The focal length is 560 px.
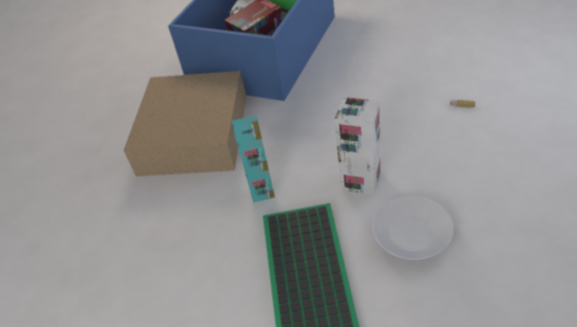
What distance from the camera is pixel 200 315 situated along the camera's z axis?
36.77 inches

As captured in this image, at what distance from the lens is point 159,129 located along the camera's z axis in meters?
1.165

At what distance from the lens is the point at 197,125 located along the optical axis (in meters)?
1.160

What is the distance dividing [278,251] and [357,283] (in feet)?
0.490

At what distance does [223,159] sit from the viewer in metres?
1.141

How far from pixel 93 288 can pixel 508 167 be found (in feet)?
2.645

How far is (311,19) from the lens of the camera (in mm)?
1372

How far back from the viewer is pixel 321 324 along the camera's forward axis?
2.858 feet

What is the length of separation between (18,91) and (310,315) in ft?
3.337

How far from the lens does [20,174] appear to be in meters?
1.242

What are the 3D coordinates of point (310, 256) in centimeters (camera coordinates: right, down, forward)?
(3.8, 16.2, 96.5)

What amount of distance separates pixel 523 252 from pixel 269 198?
1.569ft

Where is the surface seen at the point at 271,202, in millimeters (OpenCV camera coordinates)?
(-32, 77, 1087)

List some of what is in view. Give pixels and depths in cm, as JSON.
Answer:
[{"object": "keyboard", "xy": [313, 305], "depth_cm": 90.0}, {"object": "box", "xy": [255, 18], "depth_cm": 129.6}]

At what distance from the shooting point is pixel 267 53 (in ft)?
4.003
